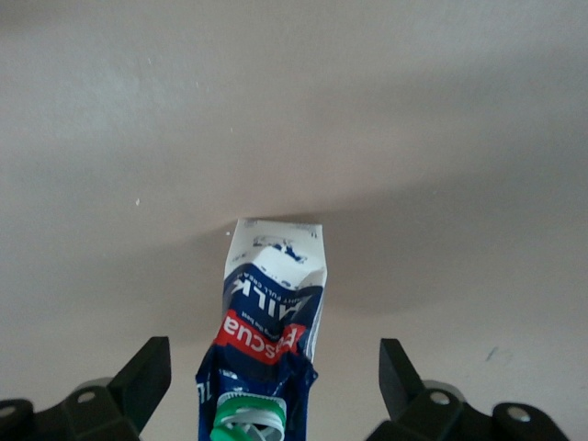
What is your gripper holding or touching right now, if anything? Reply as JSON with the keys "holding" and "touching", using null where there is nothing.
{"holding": null, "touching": null}
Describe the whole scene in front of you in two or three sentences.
I see a plain greyish-beige surface with soft shadows and a few small specks on it. A mostly blue carton with white and red parts, printed with the word milk, lies with its green-capped end towards the bottom of the view. My two black gripper fingers are open on either side of it.
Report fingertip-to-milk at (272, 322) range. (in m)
Around 0.019 m, I'd say.
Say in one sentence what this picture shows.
A blue, white and red milk carton with a green cap lies on a plain pale surface, with two black gripper fingers at the bottom of the view.
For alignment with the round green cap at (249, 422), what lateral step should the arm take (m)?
Roughly 0.008 m left for the round green cap at (249, 422).
